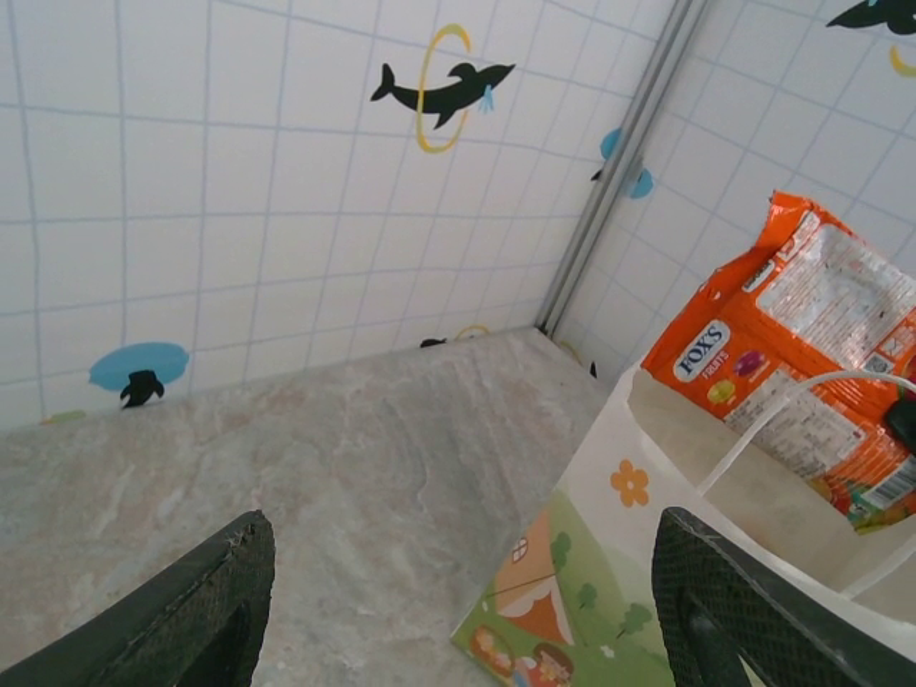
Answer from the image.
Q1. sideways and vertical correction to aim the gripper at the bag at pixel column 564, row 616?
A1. 6.6 centimeters right and 24.1 centimeters down should do it.

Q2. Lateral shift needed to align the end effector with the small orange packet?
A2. I'd say 19.5 centimeters right.

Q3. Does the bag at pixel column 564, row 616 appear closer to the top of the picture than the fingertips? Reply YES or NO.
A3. NO.

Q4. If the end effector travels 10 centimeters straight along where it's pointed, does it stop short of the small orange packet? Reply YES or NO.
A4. YES

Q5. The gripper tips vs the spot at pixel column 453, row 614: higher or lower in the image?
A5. The gripper tips are higher in the image.

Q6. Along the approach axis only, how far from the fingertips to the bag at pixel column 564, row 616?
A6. The bag at pixel column 564, row 616: 16.5 centimeters.

